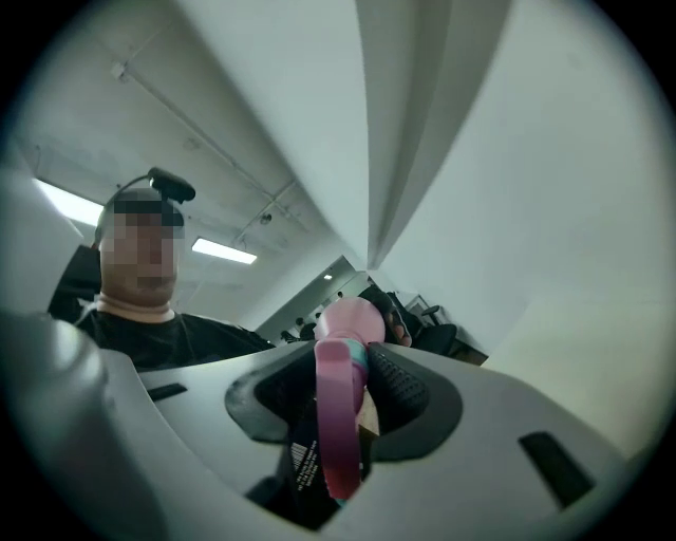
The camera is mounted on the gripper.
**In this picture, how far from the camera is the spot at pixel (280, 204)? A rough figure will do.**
2.4 m.

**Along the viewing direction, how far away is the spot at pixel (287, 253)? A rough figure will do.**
3.8 m.

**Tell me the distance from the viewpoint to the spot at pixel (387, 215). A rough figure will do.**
1.0 m.

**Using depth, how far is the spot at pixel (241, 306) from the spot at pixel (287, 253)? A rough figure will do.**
2.1 m.

